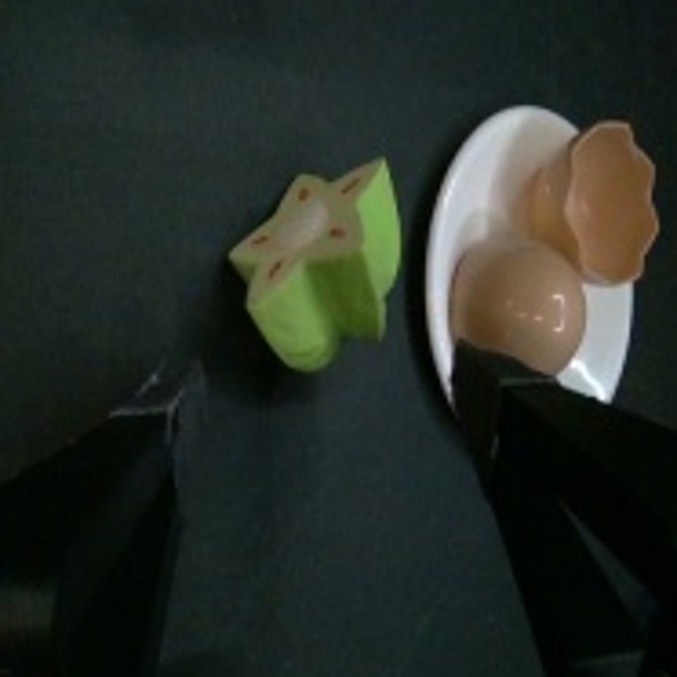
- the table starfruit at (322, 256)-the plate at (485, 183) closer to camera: the table starfruit
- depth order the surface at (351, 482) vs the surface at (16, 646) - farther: the surface at (351, 482)
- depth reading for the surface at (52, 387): 0.14 m
